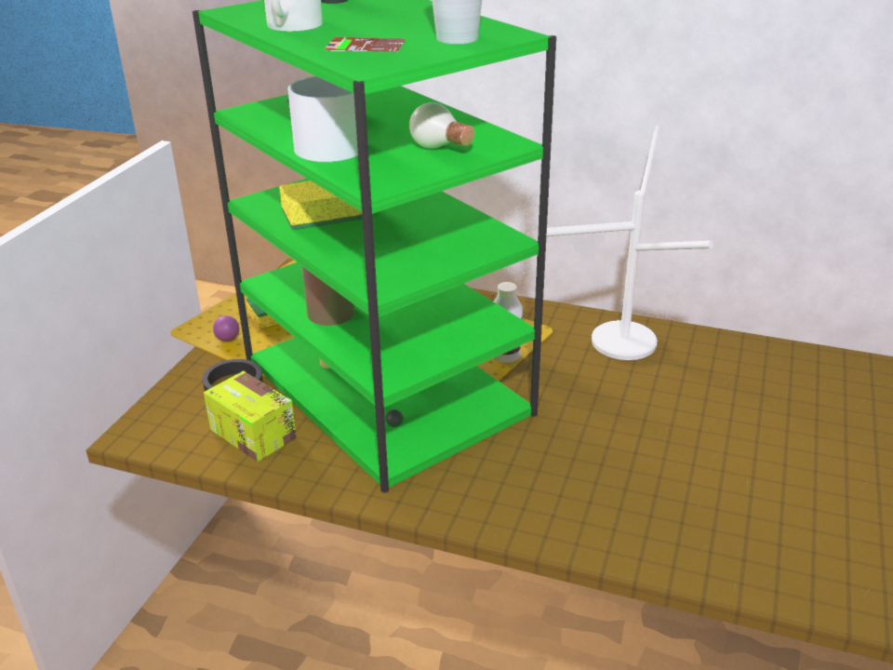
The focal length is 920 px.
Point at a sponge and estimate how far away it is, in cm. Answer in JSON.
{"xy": [313, 206], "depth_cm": 127.5}
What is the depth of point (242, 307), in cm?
146.1
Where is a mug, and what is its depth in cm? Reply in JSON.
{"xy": [322, 120], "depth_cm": 110.6}
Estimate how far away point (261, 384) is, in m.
1.35
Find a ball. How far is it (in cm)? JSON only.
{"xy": [393, 418], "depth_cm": 133.4}
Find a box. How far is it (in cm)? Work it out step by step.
Pixel: (250, 415)
Edge pixels: (212, 388), (289, 441)
Size in the image = √((289 − 212)² + (441 − 388)²) = 93 px
Real size ≈ 13.6 cm
Distance = focal length × real size / size in the image = 920 × 13.6 / 93 = 134.5 cm
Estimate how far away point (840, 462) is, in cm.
129.8
